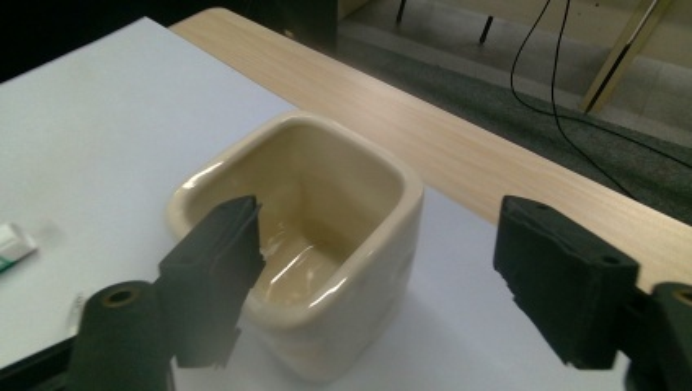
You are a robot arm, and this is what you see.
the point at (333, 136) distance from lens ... 17.1 centimeters
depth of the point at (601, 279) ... 6.4 centimeters
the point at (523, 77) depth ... 135.8 centimeters
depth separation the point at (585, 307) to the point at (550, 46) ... 139.0 centimeters
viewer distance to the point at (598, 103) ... 119.4 centimeters
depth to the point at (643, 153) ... 111.6 centimeters
